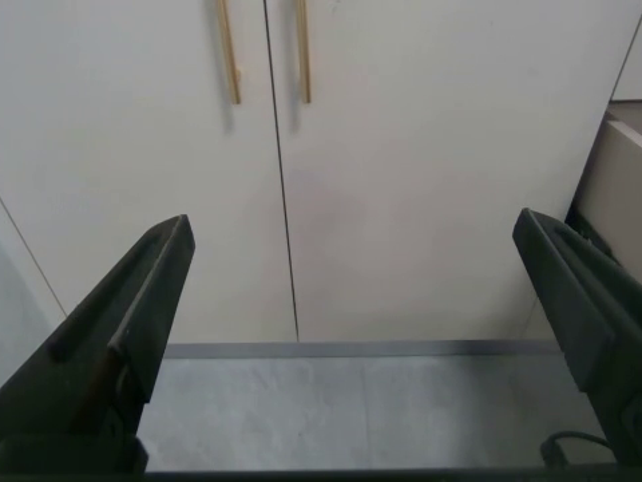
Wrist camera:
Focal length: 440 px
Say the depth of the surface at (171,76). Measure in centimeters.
Roughly 50 cm.

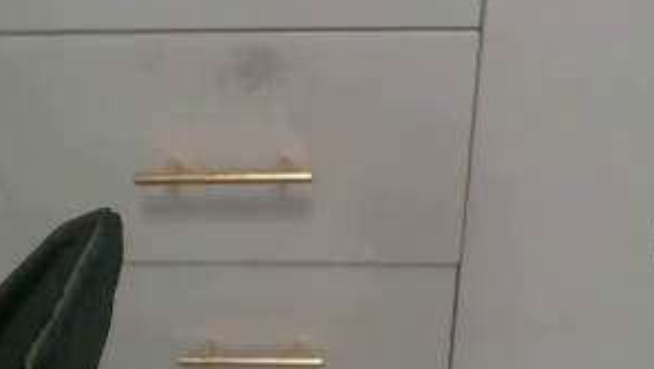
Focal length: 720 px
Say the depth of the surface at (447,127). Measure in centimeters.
Roughly 58 cm.

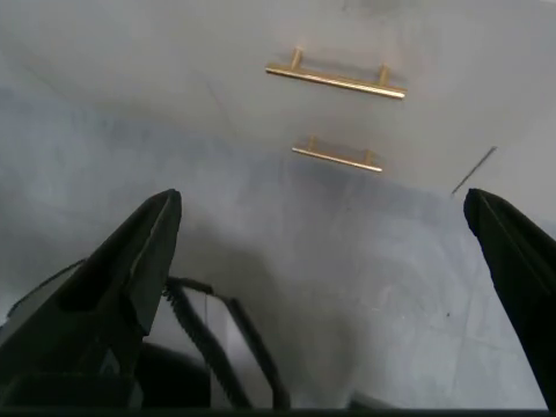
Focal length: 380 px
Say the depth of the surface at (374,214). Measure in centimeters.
Roughly 76 cm.

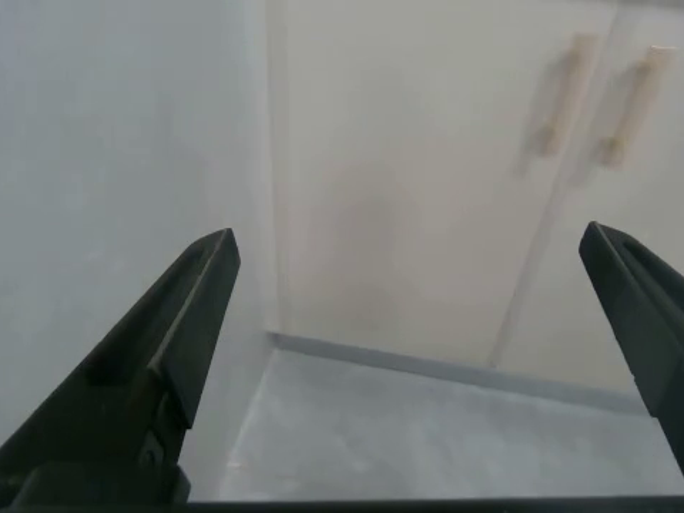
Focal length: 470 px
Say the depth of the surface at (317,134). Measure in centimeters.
Roughly 63 cm.

